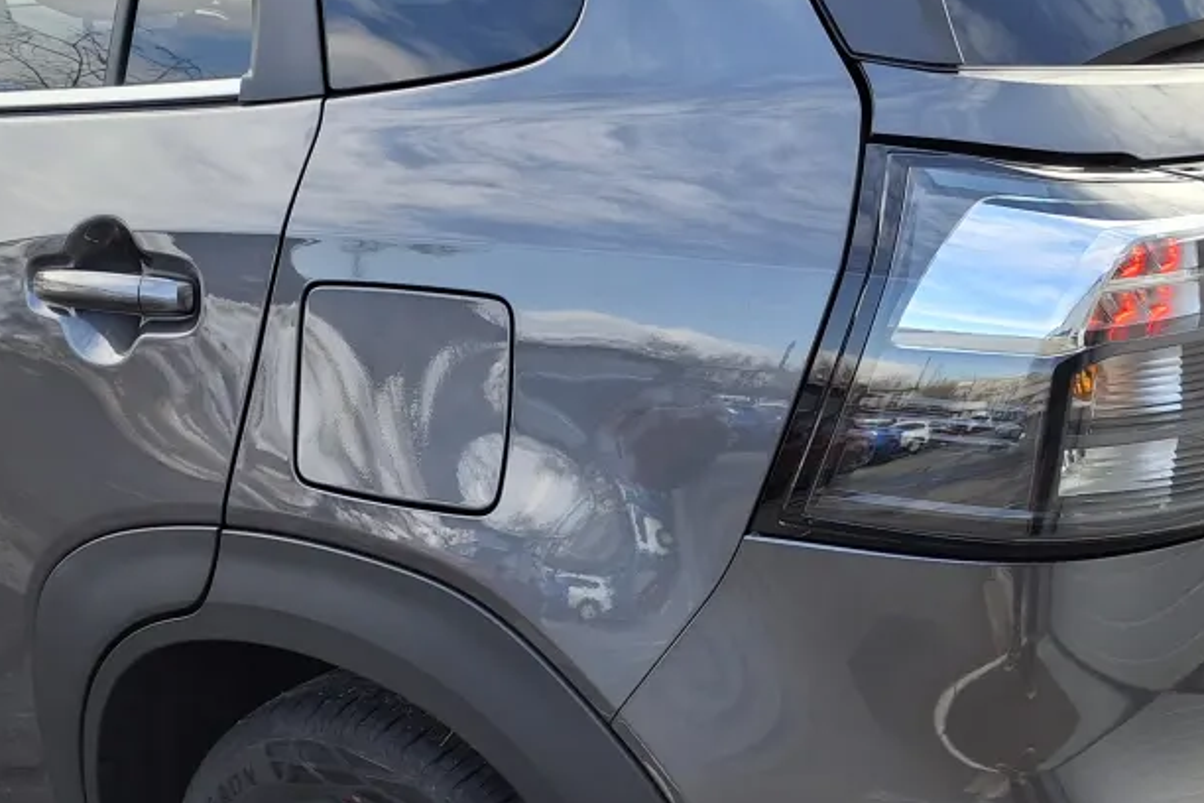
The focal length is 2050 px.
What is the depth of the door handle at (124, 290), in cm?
177.4
